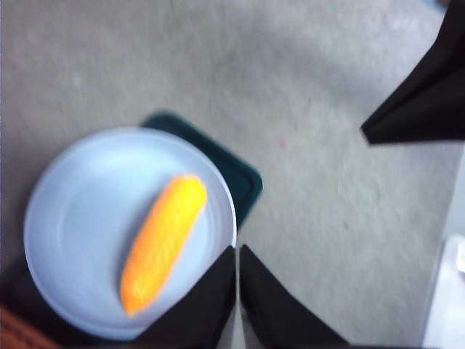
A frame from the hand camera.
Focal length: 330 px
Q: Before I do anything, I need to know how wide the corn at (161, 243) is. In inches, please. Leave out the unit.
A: 1.8
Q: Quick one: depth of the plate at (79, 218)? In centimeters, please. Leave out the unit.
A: 34.5
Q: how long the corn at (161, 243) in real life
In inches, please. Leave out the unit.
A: 6.1
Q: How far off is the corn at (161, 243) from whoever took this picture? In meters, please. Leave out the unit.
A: 0.325
